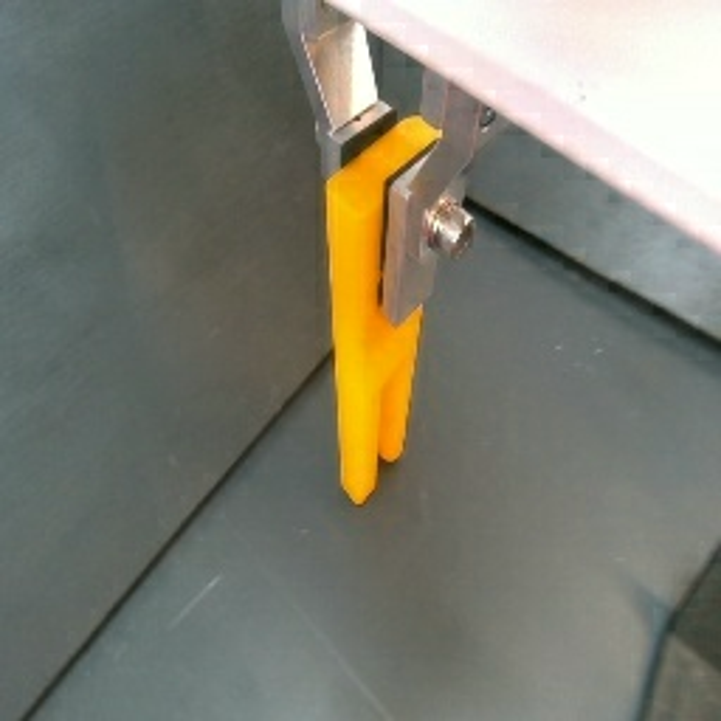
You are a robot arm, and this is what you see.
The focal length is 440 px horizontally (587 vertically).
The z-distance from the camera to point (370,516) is nine inches.
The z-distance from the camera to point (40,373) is eight inches.
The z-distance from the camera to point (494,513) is nine inches.
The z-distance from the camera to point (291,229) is eleven inches.
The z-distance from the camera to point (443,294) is twelve inches.
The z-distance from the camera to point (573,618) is eight inches.
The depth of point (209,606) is nine inches.
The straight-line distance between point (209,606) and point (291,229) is six inches.
